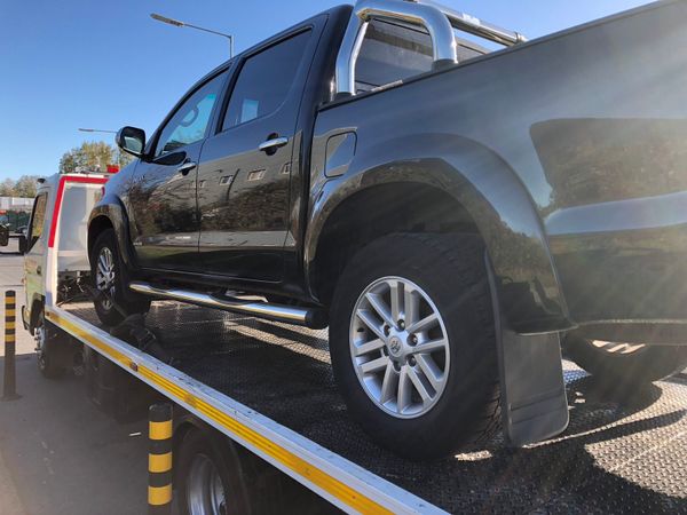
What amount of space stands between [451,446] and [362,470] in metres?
0.30

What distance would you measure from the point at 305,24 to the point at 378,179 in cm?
132

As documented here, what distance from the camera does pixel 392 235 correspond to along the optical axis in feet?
6.59

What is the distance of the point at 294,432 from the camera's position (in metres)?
2.13

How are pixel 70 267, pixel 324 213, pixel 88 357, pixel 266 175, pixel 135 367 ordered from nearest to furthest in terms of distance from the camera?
pixel 324 213 → pixel 266 175 → pixel 135 367 → pixel 88 357 → pixel 70 267

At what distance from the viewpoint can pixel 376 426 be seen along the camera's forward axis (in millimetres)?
1947

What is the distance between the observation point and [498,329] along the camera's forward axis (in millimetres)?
1626

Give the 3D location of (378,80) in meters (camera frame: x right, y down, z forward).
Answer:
(0.18, -0.91, 2.78)

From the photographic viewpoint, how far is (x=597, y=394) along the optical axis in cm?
267

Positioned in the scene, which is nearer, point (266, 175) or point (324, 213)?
point (324, 213)

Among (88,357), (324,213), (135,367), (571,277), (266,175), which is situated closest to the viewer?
(571,277)

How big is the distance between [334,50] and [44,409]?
4664 mm

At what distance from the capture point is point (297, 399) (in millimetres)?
2621

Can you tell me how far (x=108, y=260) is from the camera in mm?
4598

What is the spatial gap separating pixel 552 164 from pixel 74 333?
14.5 feet

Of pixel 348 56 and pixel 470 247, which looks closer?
pixel 470 247

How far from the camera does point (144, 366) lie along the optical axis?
10.6 feet

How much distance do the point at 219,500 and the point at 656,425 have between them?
2.05m

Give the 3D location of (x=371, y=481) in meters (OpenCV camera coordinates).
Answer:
(0.09, 0.69, 1.66)

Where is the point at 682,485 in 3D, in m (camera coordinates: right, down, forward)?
(1.14, 0.77, 1.81)

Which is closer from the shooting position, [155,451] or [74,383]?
[155,451]

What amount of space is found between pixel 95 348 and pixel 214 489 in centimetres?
204

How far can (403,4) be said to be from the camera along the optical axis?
7.18ft
